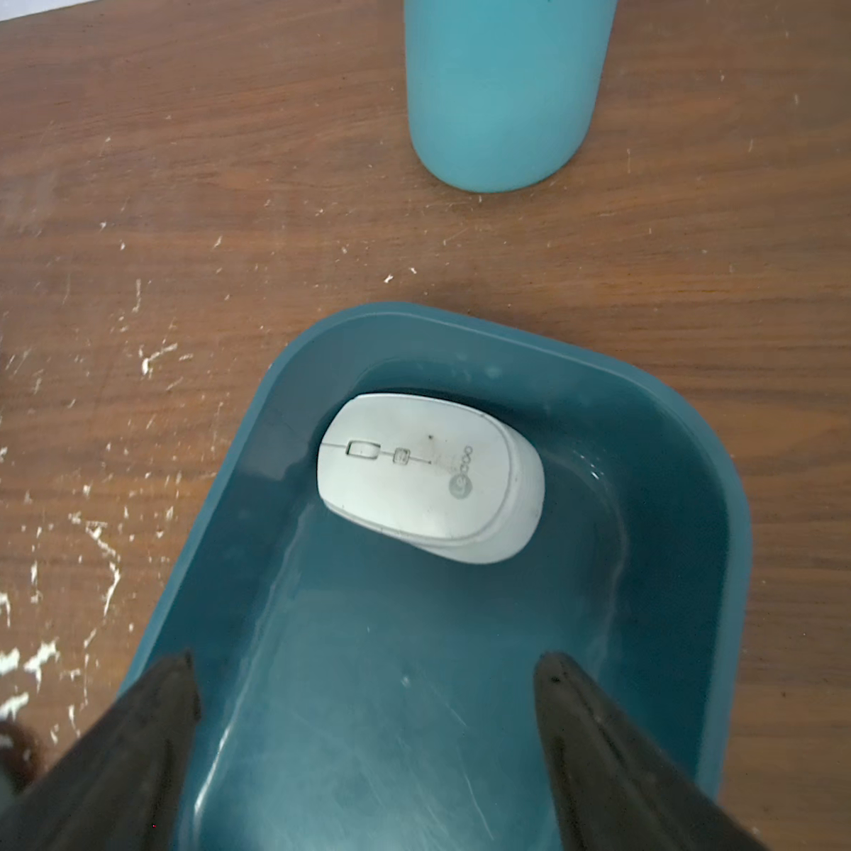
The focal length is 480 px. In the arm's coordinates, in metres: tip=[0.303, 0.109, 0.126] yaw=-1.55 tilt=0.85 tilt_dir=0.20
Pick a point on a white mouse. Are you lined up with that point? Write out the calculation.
White mouse: at (427, 471)
Where the gripper would land if lowered straight down: (410, 647)
Error right in the picture ≈ 0.011 m
Error up in the picture ≈ 0.062 m
Picture right, in the arm's axes = (cos(yaw), sin(yaw)) = (cos(-1.55), sin(-1.55)) = (0.021, -1.000)
Picture up, in the arm's axes = (-sin(yaw), cos(yaw)) = (1.000, 0.021)
Move = error right · picture right + error up · picture up = 0.011 · (0.021, -1.000) + 0.062 · (1.000, 0.021) = (0.062, -0.010) m
New position = tip + move = (0.303, 0.109) + (0.062, -0.010) = (0.365, 0.099) m
Length of the move = √(0.062² + (-0.010)²) = 0.063 m
Lined up (within 0.02 m)? 0.063 ≥ 0.02, so no
